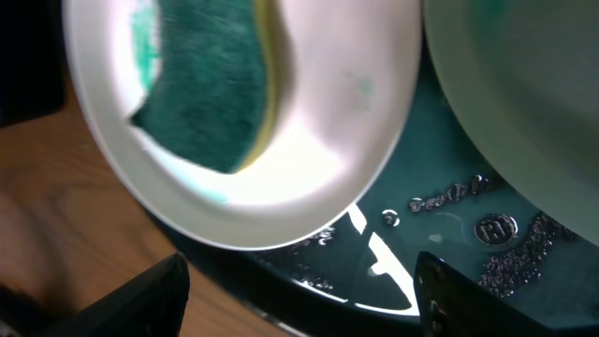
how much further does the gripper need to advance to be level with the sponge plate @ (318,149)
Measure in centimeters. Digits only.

6

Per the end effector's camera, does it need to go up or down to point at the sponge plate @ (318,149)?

up

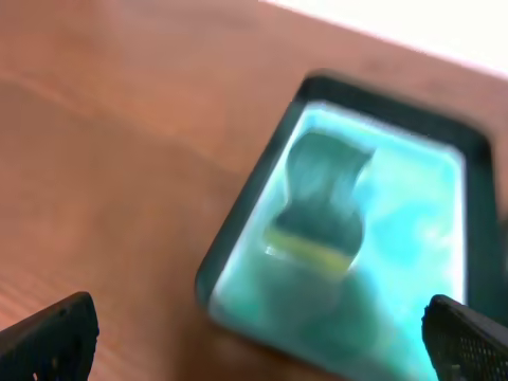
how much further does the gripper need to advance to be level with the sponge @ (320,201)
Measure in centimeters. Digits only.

16

